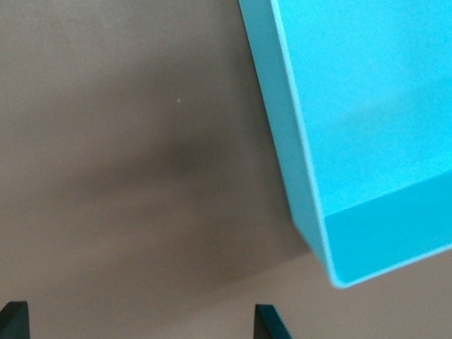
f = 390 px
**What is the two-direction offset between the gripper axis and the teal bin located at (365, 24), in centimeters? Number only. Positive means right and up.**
20.0, 17.9

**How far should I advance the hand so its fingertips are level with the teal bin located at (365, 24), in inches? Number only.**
8.7

